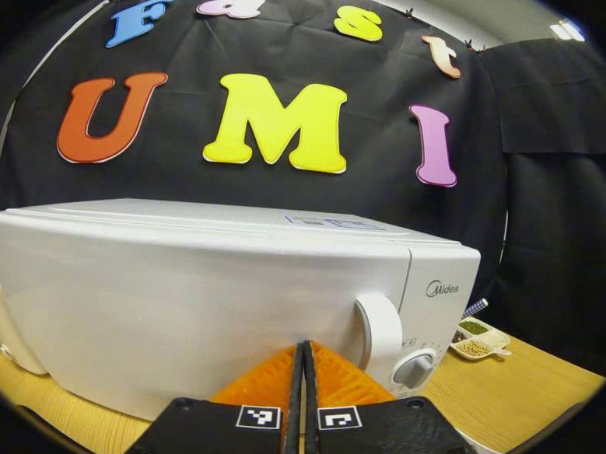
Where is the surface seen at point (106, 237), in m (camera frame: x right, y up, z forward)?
(-0.101, -0.005, 0.098)

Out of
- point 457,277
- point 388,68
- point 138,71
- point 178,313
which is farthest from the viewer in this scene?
point 388,68

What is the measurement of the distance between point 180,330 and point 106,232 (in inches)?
2.77

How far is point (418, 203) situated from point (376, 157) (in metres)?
0.178

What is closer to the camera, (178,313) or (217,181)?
(178,313)

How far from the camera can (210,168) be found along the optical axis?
0.507 metres

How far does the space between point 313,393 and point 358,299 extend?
65 millimetres

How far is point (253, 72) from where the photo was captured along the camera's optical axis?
0.517 m

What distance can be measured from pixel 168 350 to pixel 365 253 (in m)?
0.130

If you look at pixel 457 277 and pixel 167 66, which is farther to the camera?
pixel 167 66

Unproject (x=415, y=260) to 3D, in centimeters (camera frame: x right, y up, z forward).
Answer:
(6.7, -2.2, 13.6)

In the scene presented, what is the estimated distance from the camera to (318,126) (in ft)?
1.855

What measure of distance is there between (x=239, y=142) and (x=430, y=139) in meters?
0.527

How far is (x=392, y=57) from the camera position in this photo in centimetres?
60.8

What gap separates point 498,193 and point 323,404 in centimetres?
92.7

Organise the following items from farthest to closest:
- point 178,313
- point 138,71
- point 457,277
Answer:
point 138,71
point 457,277
point 178,313

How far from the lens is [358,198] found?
588mm

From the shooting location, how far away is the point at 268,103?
532 mm

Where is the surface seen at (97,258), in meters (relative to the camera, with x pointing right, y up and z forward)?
(-0.108, -0.018, 0.097)

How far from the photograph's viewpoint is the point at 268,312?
0.121m

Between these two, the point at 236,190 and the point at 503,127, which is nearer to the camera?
the point at 236,190

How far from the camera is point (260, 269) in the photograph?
11.8 centimetres

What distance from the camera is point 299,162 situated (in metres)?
0.557
